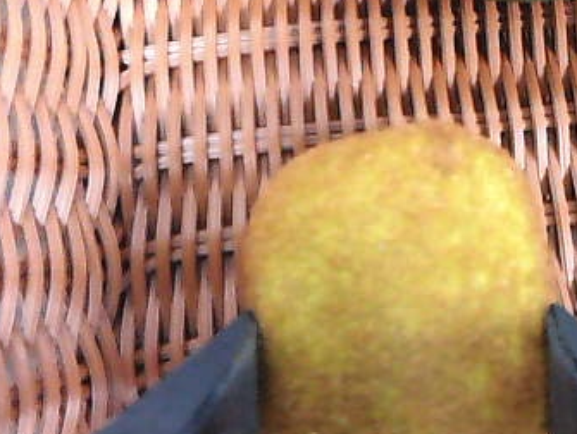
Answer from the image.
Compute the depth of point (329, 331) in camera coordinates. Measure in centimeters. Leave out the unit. 11.5
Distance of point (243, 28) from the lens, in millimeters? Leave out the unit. 176
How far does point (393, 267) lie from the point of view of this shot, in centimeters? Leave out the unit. 11.3
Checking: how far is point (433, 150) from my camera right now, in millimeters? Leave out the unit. 121
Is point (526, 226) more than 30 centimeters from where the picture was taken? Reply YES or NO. NO
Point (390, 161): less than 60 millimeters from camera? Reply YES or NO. NO
